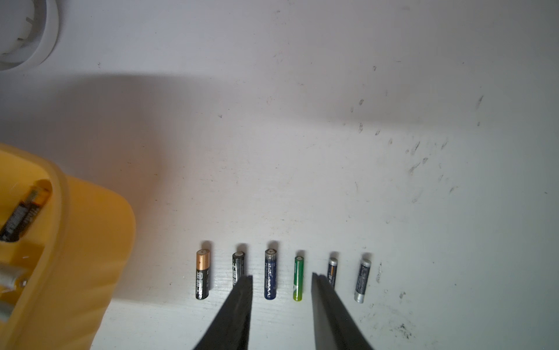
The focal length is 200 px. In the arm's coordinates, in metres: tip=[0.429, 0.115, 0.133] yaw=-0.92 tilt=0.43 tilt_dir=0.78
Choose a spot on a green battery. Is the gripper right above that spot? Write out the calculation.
Green battery: pixel (297, 274)
Where the gripper would land: (286, 219)
Error right in the picture ≈ 0.014 m
Error up in the picture ≈ -0.053 m
Picture right, in the arm's axes = (cos(yaw), sin(yaw)) = (cos(-0.92), sin(-0.92)) = (0.606, -0.796)
Picture up, in the arm's axes = (-sin(yaw), cos(yaw)) = (0.796, 0.606)
Move = error right × picture right + error up × picture up = 0.014 × (0.606, -0.796) + (-0.053) × (0.796, 0.606) = (-0.034, -0.043) m
Goal = tip + move = (0.429, 0.115) + (-0.034, -0.043) = (0.395, 0.072) m
Length of the move = √((-0.034)² + (-0.043)²) = 0.055 m
Lined up (within 0.02 m)? 0.055 ≥ 0.02, so no
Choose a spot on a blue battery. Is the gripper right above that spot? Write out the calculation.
Blue battery: pixel (270, 255)
Where the gripper would land: (286, 219)
Error right in the picture ≈ -0.015 m
Error up in the picture ≈ -0.033 m
Picture right, in the arm's axes = (cos(yaw), sin(yaw)) = (cos(-0.92), sin(-0.92)) = (0.606, -0.796)
Picture up, in the arm's axes = (-sin(yaw), cos(yaw)) = (0.796, 0.606)
Move = error right × picture right + error up × picture up = -0.015 × (0.606, -0.796) + (-0.033) × (0.796, 0.606) = (-0.035, -0.008) m
Goal = tip + move = (0.429, 0.115) + (-0.035, -0.008) = (0.394, 0.107) m
Length of the move = √((-0.035)² + (-0.008)²) = 0.036 m
Lined up (within 0.02 m)? 0.036 ≥ 0.02, so no
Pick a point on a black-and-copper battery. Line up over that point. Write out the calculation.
Black-and-copper battery: pixel (202, 254)
Where the gripper would land: (286, 219)
Error right in the picture ≈ -0.089 m
Error up in the picture ≈ -0.035 m
Picture right, in the arm's axes = (cos(yaw), sin(yaw)) = (cos(-0.92), sin(-0.92)) = (0.606, -0.796)
Picture up, in the arm's axes = (-sin(yaw), cos(yaw)) = (0.796, 0.606)
Move = error right × picture right + error up × picture up = -0.089 × (0.606, -0.796) + (-0.035) × (0.796, 0.606) = (-0.082, 0.050) m
Goal = tip + move = (0.429, 0.115) + (-0.082, 0.050) = (0.347, 0.165) m
Length of the move = √((-0.082)² + 0.050²) = 0.096 m
Lined up to begin with (within 0.02 m)? 0.096 ≥ 0.02, so no
